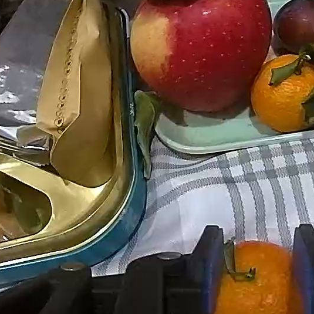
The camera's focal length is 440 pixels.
Query: Camera-to-small mandarin at (255, 295) range (m)? A rough figure will do.
Result: About 0.15 m
Query: Tell me the distance from the viewpoint to the pale green tray at (208, 137). Report lengths in m. A rough figure will do.
Result: About 0.23 m
Query: Looking at this photo, what's the depth of the apple at (200, 43) (m)? A rough figure will do.
Result: About 0.20 m
Query: Which is the more faraway one, the spot at pixel (37, 143) or the spot at pixel (92, 296)?
Result: The spot at pixel (37, 143)
